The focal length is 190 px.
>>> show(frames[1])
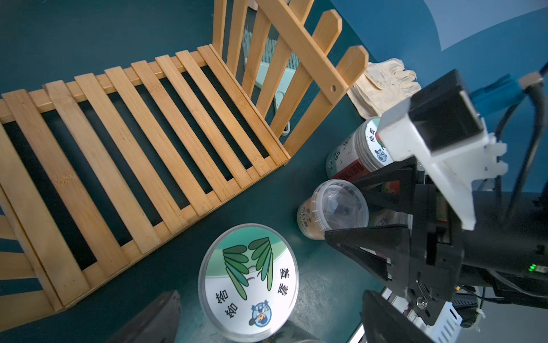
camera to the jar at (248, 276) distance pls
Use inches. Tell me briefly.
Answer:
Roughly 6.0 in.
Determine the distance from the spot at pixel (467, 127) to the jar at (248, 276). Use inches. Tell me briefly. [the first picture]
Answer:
Best guess: 6.4 in.
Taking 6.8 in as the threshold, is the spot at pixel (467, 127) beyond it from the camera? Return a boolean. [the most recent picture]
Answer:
false
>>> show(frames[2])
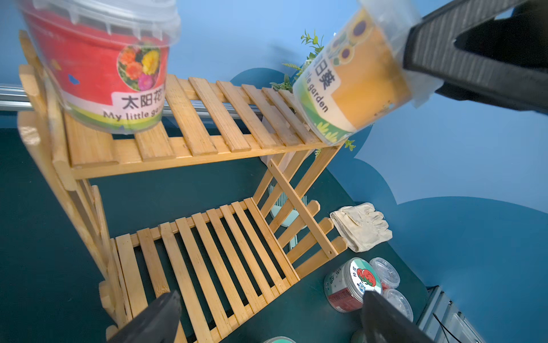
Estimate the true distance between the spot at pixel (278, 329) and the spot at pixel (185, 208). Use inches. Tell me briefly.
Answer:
Straight line: 11.0 in.
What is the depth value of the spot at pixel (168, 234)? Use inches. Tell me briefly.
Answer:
Roughly 13.5 in.
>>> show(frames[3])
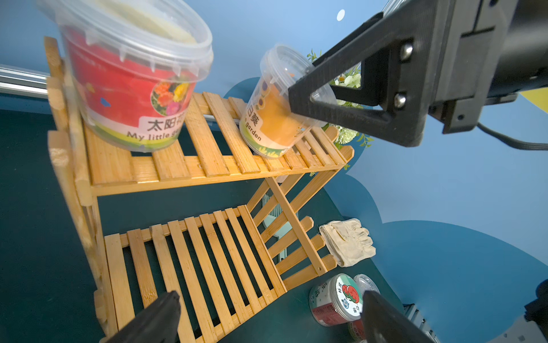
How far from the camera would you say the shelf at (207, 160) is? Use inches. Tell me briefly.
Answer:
5.7 in from the camera.
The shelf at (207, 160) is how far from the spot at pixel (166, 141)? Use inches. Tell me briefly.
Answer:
That's roughly 1.2 in.
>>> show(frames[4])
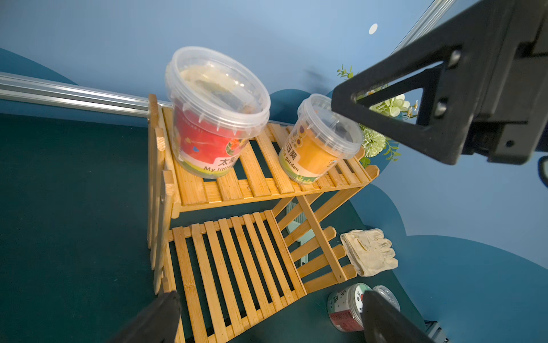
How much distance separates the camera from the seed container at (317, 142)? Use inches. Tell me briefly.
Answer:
It's 6.3 in away.
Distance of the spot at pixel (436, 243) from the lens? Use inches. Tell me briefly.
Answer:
The spot at pixel (436, 243) sits about 23.1 in away.
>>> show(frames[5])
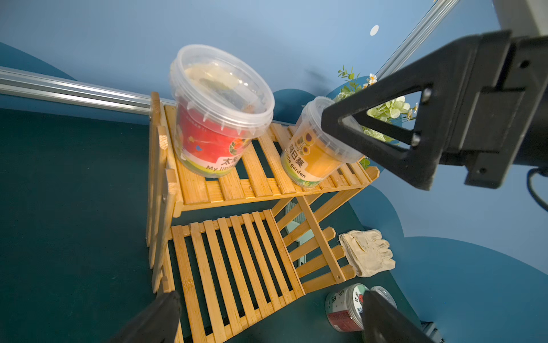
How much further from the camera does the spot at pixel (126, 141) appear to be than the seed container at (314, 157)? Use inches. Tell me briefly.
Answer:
Roughly 10.1 in farther from the camera.
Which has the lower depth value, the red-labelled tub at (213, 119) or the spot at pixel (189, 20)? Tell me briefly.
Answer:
That would be the red-labelled tub at (213, 119).
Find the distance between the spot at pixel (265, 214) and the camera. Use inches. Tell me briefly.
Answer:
Maybe 19.4 in.
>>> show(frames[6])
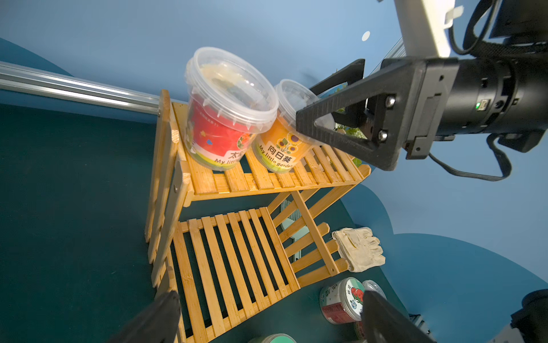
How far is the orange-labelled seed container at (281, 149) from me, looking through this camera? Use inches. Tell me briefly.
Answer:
I'd say 7.5 in.
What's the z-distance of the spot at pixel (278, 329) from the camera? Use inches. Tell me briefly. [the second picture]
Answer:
Close to 13.5 in.
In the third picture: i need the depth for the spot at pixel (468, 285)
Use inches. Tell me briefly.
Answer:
20.6 in or so.
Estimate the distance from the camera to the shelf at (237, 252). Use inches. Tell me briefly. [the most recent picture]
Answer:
16.8 in.
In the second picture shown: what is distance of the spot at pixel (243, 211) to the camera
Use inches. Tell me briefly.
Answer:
Its depth is about 17.1 in.
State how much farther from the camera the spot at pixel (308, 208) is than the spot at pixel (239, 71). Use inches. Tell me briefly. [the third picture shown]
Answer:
The spot at pixel (308, 208) is 4.2 in farther back.
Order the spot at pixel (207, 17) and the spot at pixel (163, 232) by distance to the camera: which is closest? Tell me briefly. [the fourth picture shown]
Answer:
The spot at pixel (163, 232).
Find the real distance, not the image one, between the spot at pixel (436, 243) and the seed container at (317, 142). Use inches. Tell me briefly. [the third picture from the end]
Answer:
That's roughly 26.1 in.
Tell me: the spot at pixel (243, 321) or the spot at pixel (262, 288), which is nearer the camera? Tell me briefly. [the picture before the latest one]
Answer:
Going with the spot at pixel (243, 321).
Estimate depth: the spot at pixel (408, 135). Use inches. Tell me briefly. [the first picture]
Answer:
4.5 in.
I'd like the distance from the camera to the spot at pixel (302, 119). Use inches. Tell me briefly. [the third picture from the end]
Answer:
Its depth is about 6.4 in.
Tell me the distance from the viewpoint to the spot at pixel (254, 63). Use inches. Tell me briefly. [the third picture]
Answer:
The camera is 20.3 in from the spot at pixel (254, 63).
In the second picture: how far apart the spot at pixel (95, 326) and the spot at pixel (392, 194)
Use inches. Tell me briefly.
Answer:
My estimate is 29.7 in.
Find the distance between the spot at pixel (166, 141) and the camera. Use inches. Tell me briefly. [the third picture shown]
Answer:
Roughly 5.0 in from the viewpoint.
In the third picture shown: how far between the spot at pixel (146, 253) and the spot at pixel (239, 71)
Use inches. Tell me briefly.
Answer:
Roughly 17.9 in.
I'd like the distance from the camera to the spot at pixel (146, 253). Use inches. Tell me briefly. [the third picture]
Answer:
The spot at pixel (146, 253) sits about 12.4 in away.
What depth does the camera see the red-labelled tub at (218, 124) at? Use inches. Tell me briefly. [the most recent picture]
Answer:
It's roughly 5.2 in from the lens.
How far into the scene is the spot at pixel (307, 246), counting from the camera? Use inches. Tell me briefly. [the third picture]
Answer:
Close to 13.3 in.
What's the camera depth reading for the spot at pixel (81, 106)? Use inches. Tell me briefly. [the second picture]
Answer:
Roughly 4.1 in from the viewpoint.
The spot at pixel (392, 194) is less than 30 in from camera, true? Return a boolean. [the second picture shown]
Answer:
true
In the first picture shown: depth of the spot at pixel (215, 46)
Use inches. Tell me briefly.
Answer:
Maybe 11.4 in.
